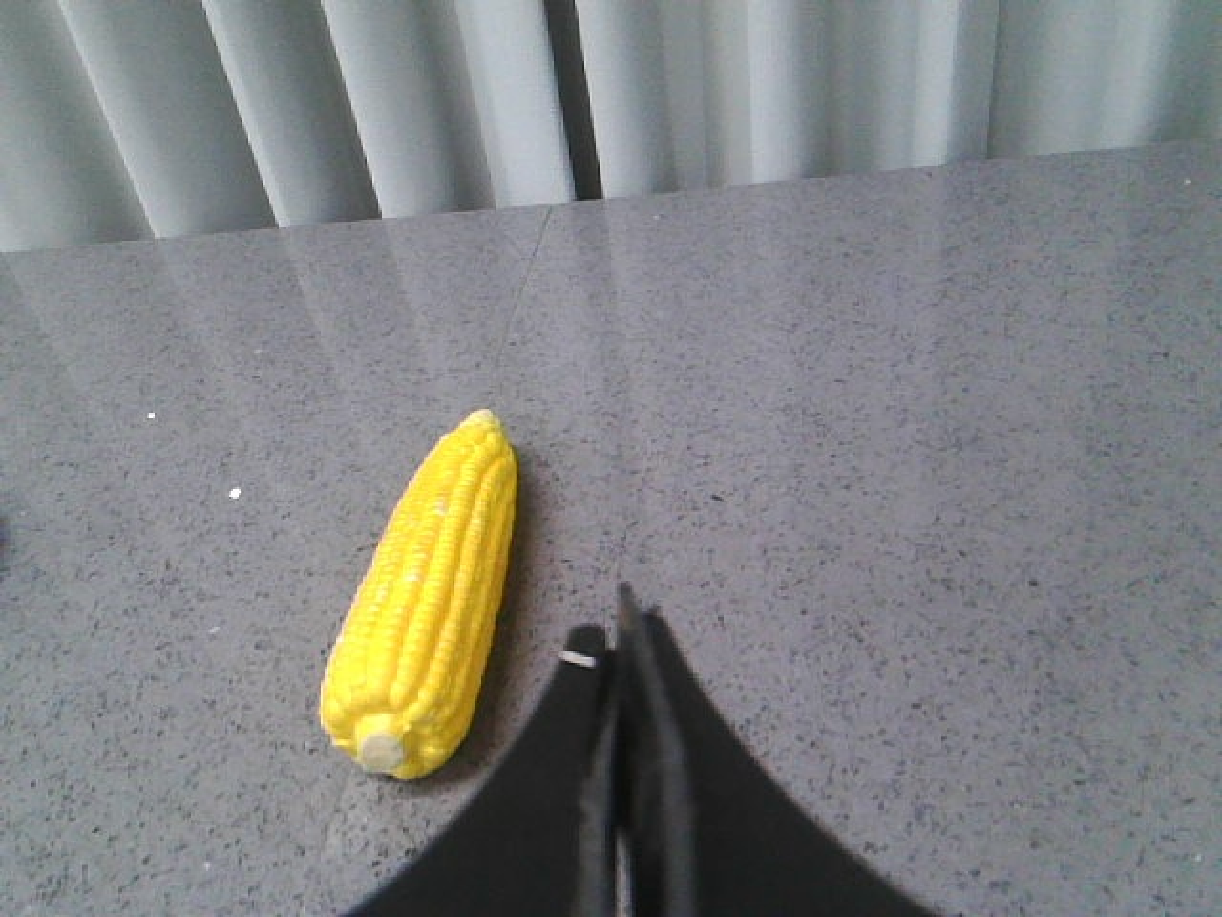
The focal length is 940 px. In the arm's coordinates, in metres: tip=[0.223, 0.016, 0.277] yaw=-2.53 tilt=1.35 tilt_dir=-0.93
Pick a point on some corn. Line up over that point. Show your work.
Corn: at (409, 658)
Spot straight below the gripper: below the picture
Error right in the picture ~ -0.083 m
Error up in the picture ~ 0.124 m
Picture right, in the arm's axes = (cos(yaw), sin(yaw)) = (cos(-2.53), sin(-2.53)) = (-0.819, -0.574)
Picture up, in the arm's axes = (-sin(yaw), cos(yaw)) = (0.574, -0.819)
Move = error right * picture right + error up * picture up = -0.083 * (-0.819, -0.574) + 0.124 * (0.574, -0.819) = (0.139, -0.054) m
Target = tip + move = (0.223, 0.016) + (0.139, -0.054) = (0.362, -0.038) m
Distance to move = sqrt(0.139**2 + (-0.054)**2) = 0.149 m
Lined up to begin with (within 0.02 m)? 0.149 >= 0.02, so no
